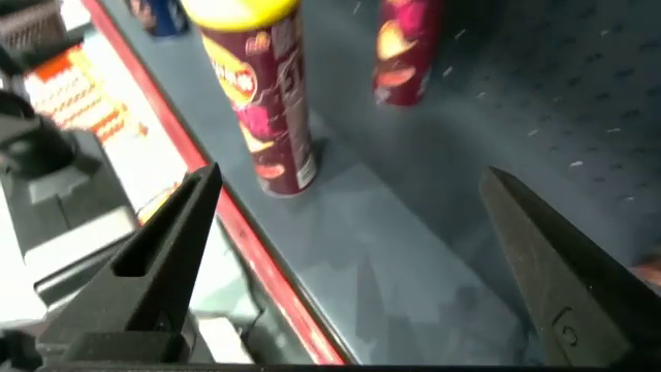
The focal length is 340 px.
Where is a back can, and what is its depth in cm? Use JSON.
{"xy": [407, 47], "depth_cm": 35.3}
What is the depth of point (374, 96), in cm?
44.1
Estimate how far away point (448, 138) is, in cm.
40.1
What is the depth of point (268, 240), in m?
0.35
